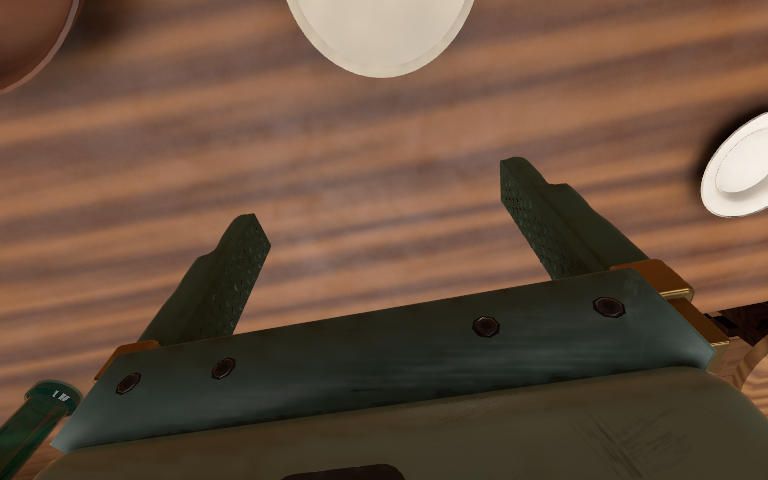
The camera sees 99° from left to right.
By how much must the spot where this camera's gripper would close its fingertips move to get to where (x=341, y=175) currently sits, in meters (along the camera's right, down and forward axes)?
(-0.036, -0.044, 0.153)

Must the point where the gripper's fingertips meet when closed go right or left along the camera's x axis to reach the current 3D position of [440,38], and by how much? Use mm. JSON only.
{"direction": "right", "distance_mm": 35}

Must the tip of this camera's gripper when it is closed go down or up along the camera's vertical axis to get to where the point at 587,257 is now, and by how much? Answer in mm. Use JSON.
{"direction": "down", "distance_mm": 20}

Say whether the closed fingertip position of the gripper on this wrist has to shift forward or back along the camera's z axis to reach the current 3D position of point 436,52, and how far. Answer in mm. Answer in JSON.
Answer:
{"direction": "forward", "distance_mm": 42}

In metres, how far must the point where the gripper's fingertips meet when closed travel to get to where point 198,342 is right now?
0.096

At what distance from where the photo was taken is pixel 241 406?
0.186ft

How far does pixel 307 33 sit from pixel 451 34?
3.22 inches

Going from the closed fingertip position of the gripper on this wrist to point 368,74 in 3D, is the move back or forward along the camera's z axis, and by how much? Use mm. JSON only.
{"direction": "forward", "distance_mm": 46}

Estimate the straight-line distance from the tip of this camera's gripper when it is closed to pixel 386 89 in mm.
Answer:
163

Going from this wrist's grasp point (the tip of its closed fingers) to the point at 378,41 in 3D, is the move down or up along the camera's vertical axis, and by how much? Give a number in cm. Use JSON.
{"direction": "up", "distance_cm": 9.6}

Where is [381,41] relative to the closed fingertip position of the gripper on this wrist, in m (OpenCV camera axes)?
(0.002, -0.096, 0.035)

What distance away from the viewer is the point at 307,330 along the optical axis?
0.221ft

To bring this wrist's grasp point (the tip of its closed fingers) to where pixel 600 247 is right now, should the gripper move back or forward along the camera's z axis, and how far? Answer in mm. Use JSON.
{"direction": "back", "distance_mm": 67}

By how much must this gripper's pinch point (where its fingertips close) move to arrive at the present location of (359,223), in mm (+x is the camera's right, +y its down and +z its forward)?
(-21, -1, 177)

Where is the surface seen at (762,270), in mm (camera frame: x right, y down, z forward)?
(443, 36, 387)

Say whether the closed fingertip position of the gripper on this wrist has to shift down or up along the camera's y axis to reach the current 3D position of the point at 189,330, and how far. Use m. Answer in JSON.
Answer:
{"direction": "down", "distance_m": 0.043}

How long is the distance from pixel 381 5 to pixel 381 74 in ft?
0.110

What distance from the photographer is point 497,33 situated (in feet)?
0.849

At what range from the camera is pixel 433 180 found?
0.312 metres

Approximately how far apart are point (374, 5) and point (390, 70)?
3.3cm
